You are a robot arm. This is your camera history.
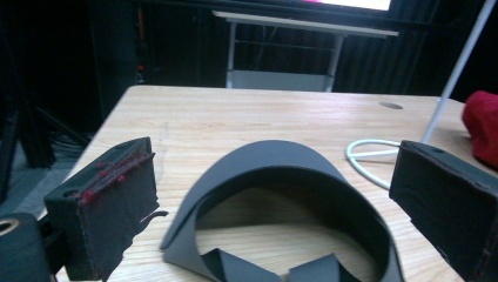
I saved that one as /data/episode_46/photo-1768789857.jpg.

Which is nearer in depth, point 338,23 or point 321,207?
point 321,207
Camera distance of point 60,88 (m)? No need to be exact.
1.3
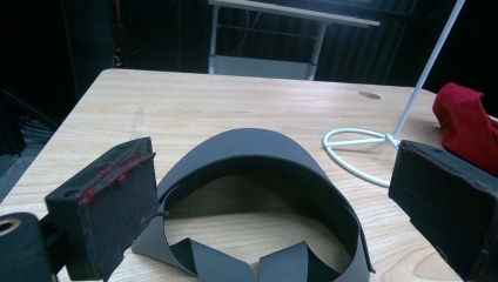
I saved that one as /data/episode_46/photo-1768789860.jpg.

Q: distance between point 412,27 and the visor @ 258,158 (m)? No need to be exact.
1.6
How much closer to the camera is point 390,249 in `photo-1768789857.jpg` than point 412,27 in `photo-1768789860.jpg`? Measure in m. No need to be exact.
1.2
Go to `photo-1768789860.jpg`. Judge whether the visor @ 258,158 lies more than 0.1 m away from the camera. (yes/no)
Yes.
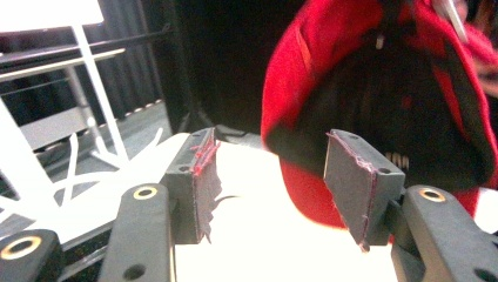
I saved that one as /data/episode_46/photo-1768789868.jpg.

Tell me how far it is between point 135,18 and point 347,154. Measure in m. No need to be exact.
2.6
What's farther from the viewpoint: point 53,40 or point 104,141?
point 104,141
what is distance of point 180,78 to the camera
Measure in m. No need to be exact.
1.5
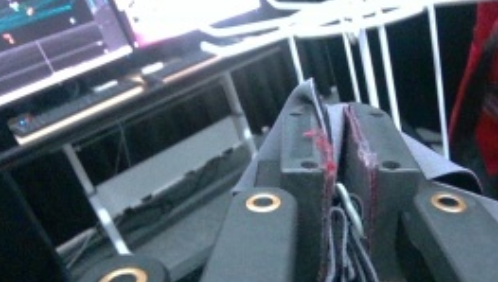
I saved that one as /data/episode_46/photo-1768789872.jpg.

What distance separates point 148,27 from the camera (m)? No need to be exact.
1.7
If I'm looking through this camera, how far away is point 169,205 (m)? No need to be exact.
2.3
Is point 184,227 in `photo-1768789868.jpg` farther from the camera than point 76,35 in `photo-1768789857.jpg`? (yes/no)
No.
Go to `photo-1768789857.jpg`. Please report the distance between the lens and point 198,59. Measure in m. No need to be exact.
1.6
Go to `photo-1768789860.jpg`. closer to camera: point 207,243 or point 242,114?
point 207,243
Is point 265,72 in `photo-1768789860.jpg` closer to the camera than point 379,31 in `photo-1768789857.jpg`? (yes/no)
No.
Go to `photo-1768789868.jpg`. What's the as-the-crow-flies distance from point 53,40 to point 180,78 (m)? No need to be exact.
0.9
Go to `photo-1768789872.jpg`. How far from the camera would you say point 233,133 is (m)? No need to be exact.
2.1
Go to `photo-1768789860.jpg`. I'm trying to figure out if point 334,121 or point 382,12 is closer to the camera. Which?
point 334,121
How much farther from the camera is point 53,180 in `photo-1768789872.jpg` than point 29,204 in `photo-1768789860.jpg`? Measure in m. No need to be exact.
1.9
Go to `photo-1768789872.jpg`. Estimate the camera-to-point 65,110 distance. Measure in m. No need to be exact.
1.5
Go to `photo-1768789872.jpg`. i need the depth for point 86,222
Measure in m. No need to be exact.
2.2
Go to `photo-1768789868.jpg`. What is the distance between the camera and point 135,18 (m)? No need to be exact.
2.2
